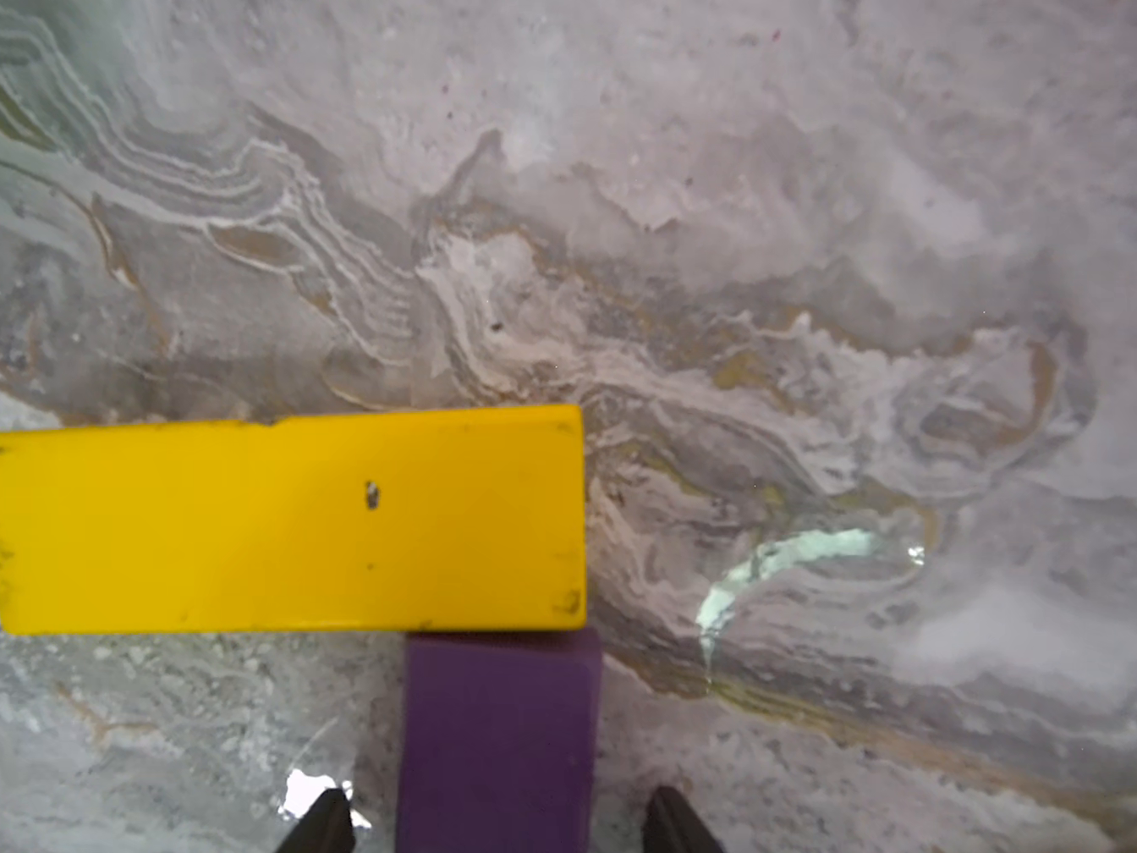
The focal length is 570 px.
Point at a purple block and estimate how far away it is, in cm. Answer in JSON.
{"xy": [500, 692], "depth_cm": 8.2}
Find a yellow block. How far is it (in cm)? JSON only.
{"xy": [387, 520], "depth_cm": 8.1}
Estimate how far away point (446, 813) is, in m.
0.085
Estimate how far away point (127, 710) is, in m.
0.104
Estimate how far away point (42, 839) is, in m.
0.108
